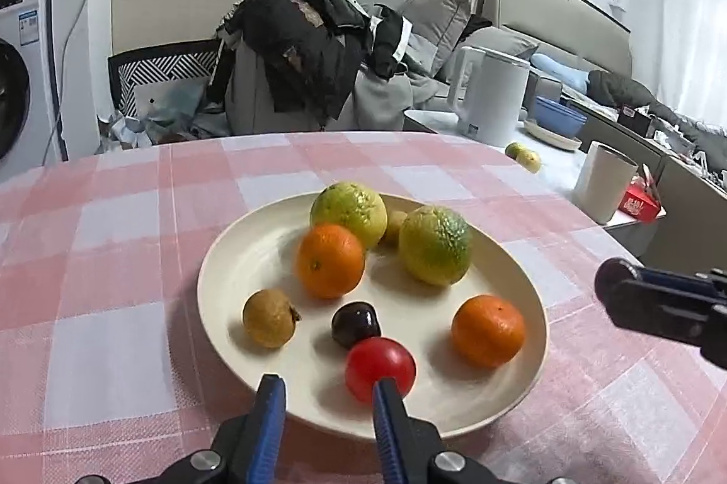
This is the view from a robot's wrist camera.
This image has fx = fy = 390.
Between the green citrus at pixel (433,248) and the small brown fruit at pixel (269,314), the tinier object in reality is the small brown fruit.
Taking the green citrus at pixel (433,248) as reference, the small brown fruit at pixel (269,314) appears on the left side in the photo.
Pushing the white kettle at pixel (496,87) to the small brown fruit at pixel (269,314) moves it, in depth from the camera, closer
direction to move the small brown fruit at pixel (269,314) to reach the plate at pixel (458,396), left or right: right
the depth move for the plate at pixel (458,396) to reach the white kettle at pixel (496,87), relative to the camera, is farther
